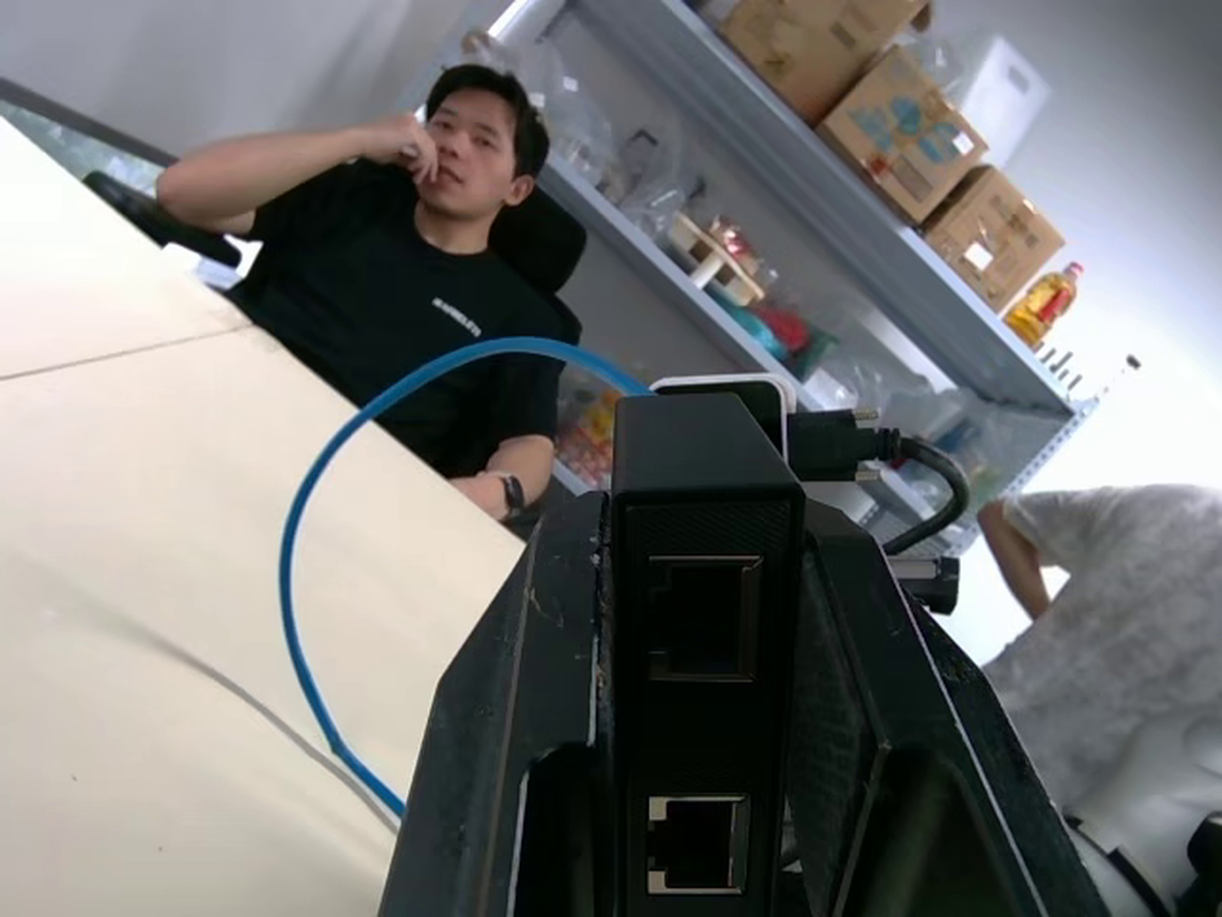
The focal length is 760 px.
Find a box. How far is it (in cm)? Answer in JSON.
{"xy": [898, 128], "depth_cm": 138.0}
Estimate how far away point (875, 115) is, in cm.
137.7
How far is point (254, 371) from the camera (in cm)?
55.8
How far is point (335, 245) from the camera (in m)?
1.03
